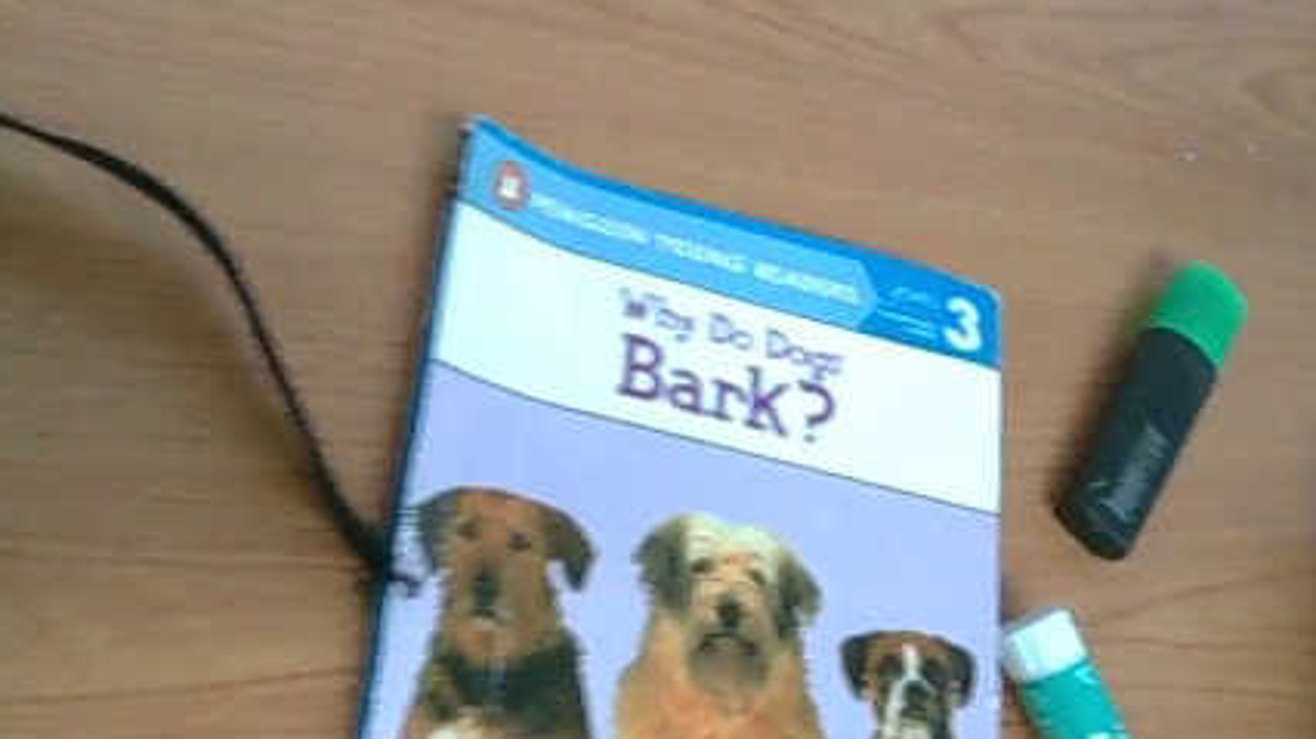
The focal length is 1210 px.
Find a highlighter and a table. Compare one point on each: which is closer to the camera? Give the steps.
Highlighter: pixel (1150, 409), depth ~ 34.1 cm
Table: pixel (7, 718), depth ~ 21.7 cm
Compare the depths: 21.7 < 34.1
Closer to the camera: table
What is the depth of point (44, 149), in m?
0.248
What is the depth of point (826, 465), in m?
0.293
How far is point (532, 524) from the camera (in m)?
0.264
